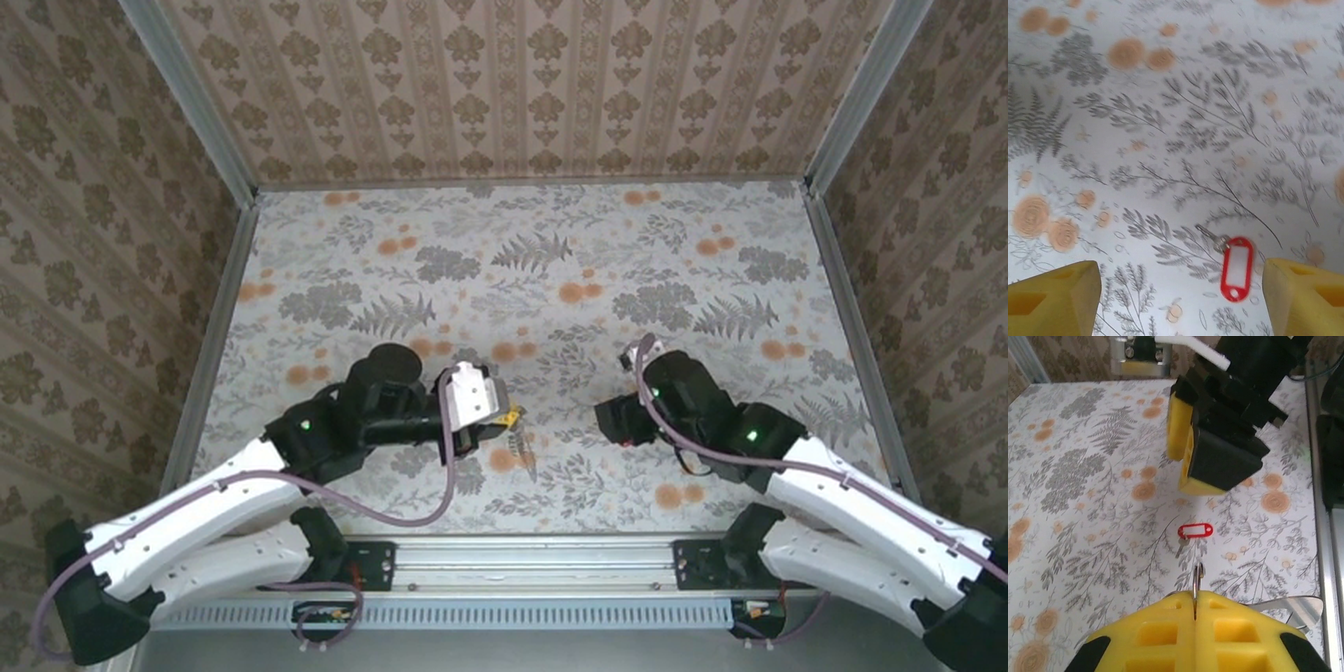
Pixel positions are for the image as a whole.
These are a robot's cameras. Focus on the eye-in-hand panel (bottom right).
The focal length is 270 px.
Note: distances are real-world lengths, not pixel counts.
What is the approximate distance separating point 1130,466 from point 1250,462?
0.32m

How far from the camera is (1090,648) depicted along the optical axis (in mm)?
61

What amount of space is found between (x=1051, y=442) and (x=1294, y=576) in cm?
51.9

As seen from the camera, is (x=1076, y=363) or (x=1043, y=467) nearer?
(x=1043, y=467)

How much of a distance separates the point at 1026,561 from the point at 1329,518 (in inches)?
16.87

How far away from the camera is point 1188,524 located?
0.39 m

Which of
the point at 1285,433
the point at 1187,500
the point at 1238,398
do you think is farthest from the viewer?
the point at 1285,433

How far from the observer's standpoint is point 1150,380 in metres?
0.66

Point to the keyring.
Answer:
[1196,583]

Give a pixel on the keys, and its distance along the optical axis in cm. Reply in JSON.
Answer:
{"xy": [1195, 531], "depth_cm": 37.5}

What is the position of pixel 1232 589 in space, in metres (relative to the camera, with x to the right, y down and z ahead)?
(0.067, 0.101, 0.319)

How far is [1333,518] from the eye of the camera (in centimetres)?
35.1

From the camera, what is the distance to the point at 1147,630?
73mm

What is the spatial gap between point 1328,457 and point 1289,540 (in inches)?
5.98

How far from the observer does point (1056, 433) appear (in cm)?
59.2

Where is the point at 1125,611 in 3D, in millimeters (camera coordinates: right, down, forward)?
(-60, 128, 327)

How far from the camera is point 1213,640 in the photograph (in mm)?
62

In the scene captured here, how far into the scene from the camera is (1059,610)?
34.4 centimetres
